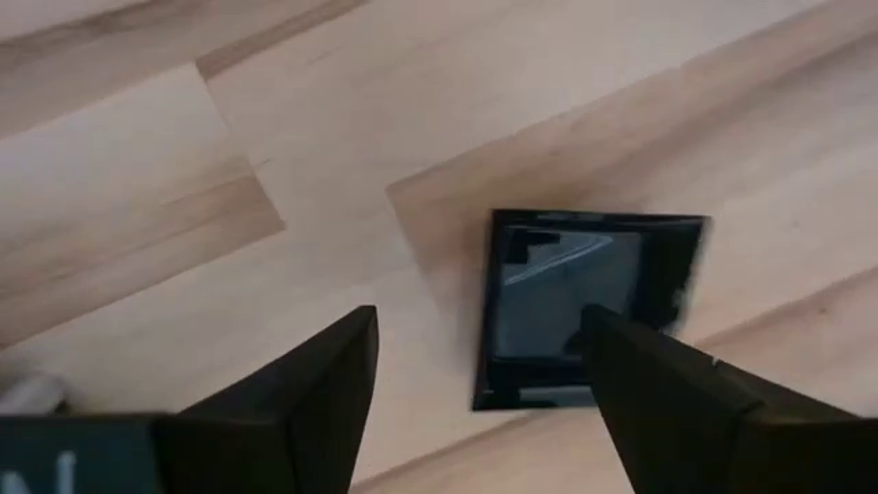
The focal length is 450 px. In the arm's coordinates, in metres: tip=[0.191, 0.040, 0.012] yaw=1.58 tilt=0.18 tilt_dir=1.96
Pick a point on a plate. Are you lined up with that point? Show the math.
Plate: at (549, 295)
Where the gripper would land: (463, 293)
Offset right in the picture ≈ 0.021 m
Offset up in the picture ≈ 0.003 m
Picture right, in the arm's axes = (cos(yaw), sin(yaw)) = (cos(1.58), sin(1.58)) = (-0.009, 1.000)
Picture up, in the arm's axes = (-sin(yaw), cos(yaw)) = (-1.000, -0.009)
Move = offset right × picture right + offset up × picture up = 0.021 × (-0.009, 1.000) + 0.003 × (-1.000, -0.009) = (-0.003, 0.021) m
New position = tip + move = (0.191, 0.040) + (-0.003, 0.021) = (0.188, 0.061) m
Length of the move = √((-0.003)² + 0.021²) = 0.021 m
Lined up (within 0.02 m)? 0.021 ≥ 0.02, so no
